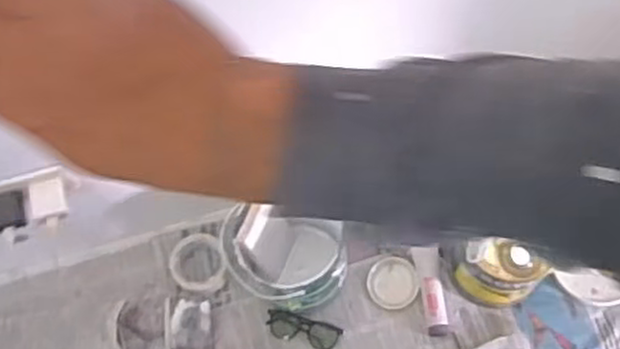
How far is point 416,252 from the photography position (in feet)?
4.36

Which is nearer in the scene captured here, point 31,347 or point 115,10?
point 115,10

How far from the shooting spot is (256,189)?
12.18 inches

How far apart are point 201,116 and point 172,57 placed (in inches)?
1.01

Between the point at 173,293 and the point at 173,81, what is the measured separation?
42.98 inches

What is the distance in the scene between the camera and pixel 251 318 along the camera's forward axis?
133.2cm

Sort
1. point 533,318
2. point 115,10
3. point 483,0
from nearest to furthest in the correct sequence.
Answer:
point 115,10 < point 483,0 < point 533,318

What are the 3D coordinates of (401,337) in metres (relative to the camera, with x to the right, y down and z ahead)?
(0.164, 0.289, 1.309)

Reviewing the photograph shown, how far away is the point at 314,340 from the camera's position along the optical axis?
1311 mm

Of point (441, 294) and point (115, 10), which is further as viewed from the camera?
point (441, 294)

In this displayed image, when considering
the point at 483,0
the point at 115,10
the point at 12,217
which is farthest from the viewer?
the point at 12,217

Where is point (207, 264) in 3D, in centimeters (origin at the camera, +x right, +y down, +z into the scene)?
(-18.5, 16.4, 136.6)

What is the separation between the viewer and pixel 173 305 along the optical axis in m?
1.33

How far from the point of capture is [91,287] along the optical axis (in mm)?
1366

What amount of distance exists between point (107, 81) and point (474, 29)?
72.5 centimetres

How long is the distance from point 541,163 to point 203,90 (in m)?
0.14

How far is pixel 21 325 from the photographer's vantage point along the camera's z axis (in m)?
1.38

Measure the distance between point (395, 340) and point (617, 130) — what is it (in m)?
1.06

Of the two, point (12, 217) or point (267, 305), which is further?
point (267, 305)

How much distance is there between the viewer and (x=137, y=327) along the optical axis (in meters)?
1.33

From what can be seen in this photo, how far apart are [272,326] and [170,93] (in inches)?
42.36

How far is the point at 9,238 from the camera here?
1130 mm

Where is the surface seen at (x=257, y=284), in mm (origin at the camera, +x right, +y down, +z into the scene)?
(-82, 175, 1184)
